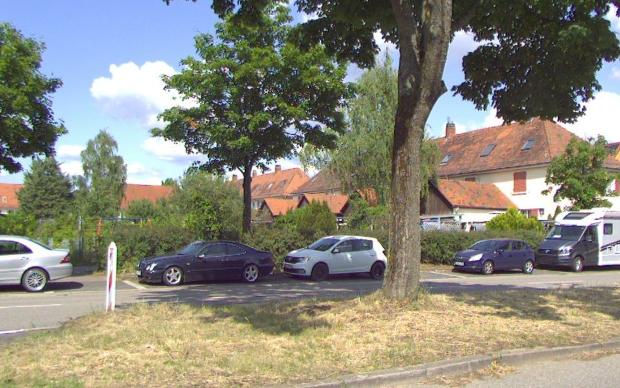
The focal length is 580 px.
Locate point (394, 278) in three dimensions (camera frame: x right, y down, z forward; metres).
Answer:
(1.29, 1.26, 8.99)

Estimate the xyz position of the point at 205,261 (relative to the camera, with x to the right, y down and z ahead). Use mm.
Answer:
(-3312, 2046, 18060)

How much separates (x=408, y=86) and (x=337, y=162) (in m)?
32.8

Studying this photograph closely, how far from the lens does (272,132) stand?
21.7m

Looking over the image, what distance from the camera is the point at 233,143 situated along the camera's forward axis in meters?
21.7

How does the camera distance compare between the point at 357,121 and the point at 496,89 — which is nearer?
the point at 496,89

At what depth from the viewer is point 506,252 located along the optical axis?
2545cm

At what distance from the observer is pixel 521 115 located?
1219 centimetres

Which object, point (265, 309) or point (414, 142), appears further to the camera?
point (414, 142)

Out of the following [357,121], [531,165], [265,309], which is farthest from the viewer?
[531,165]

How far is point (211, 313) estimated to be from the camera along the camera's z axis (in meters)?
8.02

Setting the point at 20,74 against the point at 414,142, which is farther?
the point at 20,74

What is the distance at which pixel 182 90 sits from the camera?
22578 mm

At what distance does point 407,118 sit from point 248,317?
3771mm

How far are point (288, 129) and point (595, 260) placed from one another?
18.8m

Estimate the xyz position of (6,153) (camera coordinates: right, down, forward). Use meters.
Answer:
(-9.92, -1.25, 18.44)

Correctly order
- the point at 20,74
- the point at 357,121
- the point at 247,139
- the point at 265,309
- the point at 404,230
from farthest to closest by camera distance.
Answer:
1. the point at 357,121
2. the point at 247,139
3. the point at 20,74
4. the point at 404,230
5. the point at 265,309

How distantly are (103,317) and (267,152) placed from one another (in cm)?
1939

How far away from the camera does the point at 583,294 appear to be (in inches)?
449

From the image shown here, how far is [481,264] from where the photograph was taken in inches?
972

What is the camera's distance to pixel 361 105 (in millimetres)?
39493

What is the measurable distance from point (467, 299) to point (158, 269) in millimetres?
10323

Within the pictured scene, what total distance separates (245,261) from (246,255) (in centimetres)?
20
